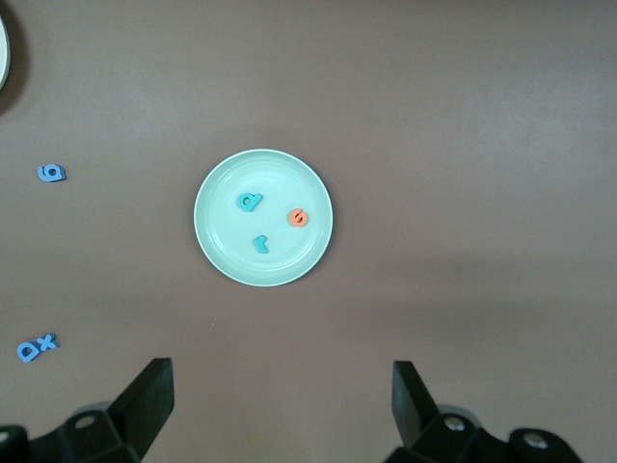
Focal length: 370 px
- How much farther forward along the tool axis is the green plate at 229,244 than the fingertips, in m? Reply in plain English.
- Measured along the approach axis, the fingertips are short of the green plate at 229,244 by 0.396 m.
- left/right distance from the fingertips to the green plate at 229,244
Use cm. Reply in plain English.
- In the left-right direction, the green plate at 229,244 is displaced from the claw by 10.6 cm left.
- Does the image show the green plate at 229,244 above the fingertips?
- Yes.
